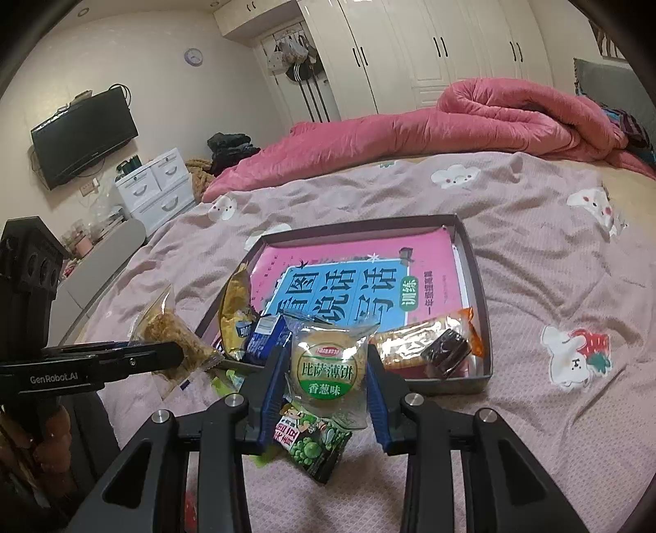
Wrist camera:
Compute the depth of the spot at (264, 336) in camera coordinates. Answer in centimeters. 23.9 cm
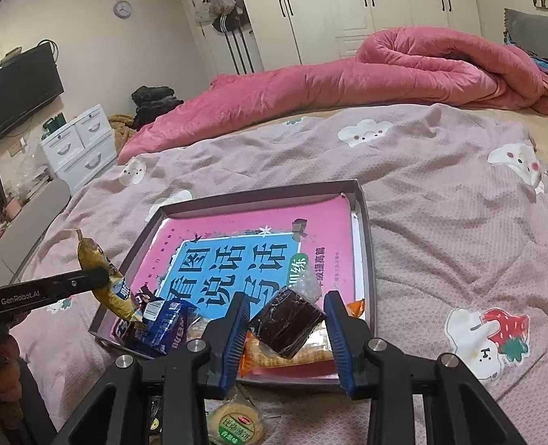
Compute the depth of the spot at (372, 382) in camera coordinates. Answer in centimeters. 5.8 cm
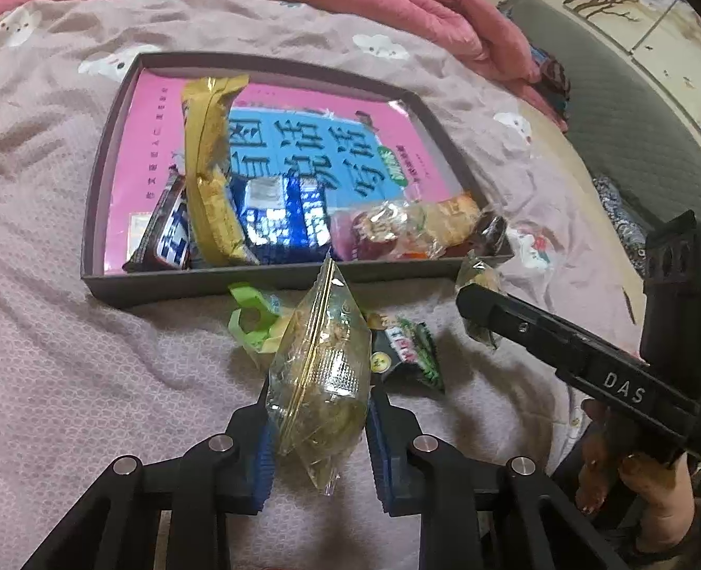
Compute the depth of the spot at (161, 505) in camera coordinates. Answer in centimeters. 5.6 cm
